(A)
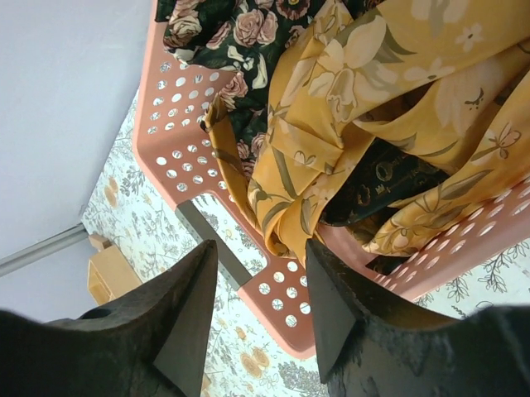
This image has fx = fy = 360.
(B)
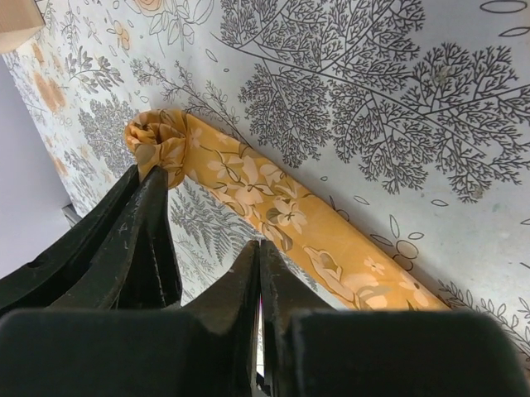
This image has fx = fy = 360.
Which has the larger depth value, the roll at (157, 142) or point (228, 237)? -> Point (228, 237).
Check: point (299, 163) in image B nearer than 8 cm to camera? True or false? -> False.
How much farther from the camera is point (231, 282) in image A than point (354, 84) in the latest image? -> 13.1 cm.
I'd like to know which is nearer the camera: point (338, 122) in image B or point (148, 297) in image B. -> Point (338, 122) in image B.
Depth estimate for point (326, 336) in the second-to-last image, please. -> 9.9 cm.
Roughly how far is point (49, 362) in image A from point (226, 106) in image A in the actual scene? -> 24.3 cm.
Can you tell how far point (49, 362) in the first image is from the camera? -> 4.0 cm.
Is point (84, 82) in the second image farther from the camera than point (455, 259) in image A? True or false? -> True.
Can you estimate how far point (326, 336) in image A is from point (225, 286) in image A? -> 36.2 cm.
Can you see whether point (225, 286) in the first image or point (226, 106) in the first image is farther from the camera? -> Point (225, 286) in the first image.
